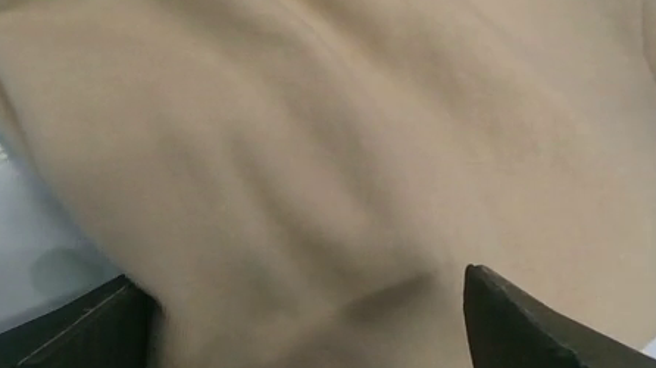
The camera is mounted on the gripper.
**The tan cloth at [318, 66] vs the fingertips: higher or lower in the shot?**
Higher

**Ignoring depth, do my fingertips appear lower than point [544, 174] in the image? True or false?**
True

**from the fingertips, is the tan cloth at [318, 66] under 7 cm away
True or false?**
True

